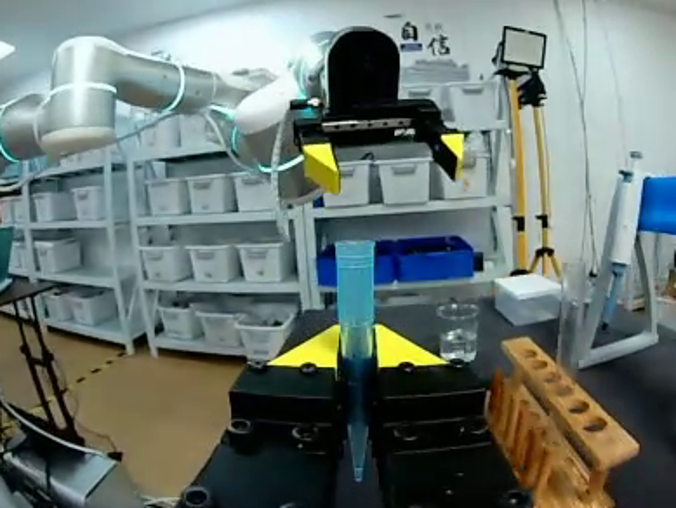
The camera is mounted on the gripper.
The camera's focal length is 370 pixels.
The spot at 136,113 appears at a camera distance of 2.14 meters.
The range from the camera to the pipette at 614,249 is 0.36 meters.
From the viewpoint of this photo, the spot at 424,68 is 2.28 meters away.
The range from the camera to the spot at 426,246 is 2.31 meters.
